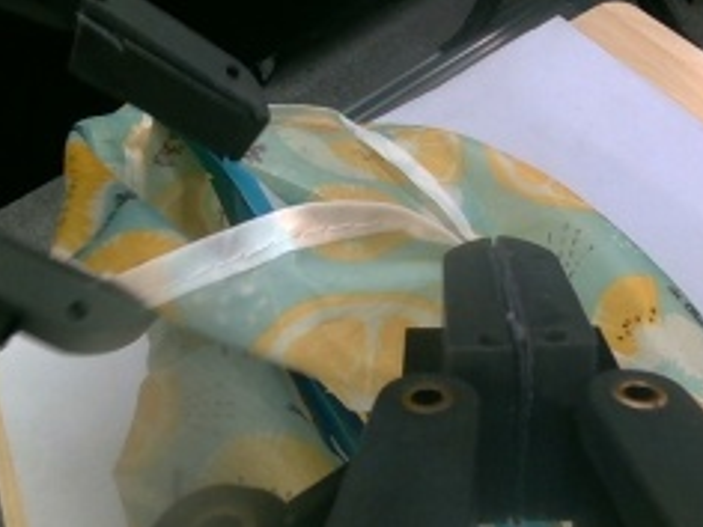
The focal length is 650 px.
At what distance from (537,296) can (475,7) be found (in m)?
1.53

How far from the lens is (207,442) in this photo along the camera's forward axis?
190mm

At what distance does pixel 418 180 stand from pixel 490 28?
147.9cm

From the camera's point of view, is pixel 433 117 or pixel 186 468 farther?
pixel 433 117

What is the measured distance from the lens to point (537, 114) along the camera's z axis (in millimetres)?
470

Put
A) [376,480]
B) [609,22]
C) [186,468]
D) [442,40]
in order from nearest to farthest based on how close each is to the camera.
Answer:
1. [376,480]
2. [186,468]
3. [609,22]
4. [442,40]

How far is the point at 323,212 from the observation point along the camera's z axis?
0.17 metres

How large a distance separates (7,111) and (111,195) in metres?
1.28

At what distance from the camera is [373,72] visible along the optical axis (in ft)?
5.09

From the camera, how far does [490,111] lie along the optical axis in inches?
19.02

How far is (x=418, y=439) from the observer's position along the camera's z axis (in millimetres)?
63

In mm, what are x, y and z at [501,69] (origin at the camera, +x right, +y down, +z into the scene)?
(121, -156, 506)

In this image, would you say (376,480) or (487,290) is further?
(487,290)

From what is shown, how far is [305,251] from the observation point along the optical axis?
0.535 ft

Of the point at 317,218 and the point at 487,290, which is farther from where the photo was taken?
the point at 317,218

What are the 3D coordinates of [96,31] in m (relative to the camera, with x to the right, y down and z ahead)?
(-0.048, -0.045, 0.130)

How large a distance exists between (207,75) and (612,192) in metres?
0.36

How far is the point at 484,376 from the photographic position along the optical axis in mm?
80

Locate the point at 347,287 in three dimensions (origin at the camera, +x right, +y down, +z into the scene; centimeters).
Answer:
(-0.1, 0.6, 16.1)

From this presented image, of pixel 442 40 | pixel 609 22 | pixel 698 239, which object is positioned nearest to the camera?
pixel 698 239

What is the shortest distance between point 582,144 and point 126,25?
0.38 meters

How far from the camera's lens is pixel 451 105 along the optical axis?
497 mm

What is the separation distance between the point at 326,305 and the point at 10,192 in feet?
4.78
